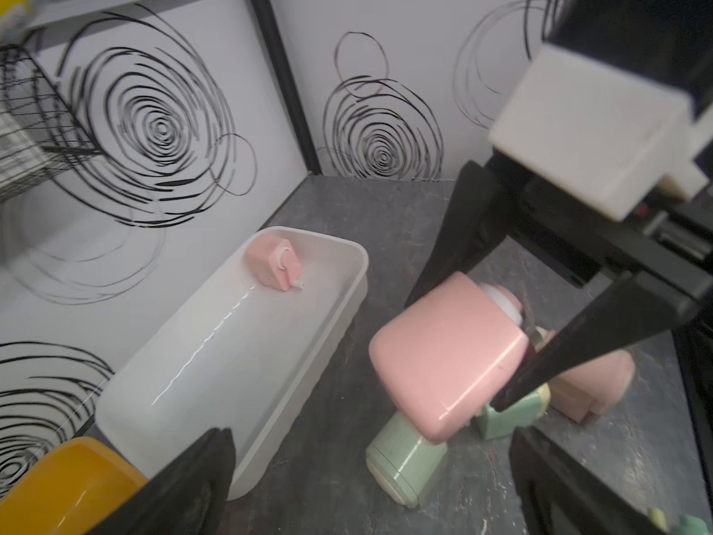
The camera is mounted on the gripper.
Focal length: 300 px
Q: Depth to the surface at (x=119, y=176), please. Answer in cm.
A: About 48.9 centimeters
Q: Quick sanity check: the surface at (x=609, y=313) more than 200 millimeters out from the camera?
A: Nope
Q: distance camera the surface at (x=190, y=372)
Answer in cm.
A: About 46.3 centimeters
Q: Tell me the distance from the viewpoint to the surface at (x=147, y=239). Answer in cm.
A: About 53.3 centimeters
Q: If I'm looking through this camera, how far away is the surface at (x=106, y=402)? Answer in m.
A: About 0.386 meters
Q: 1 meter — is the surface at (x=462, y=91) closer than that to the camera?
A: Yep
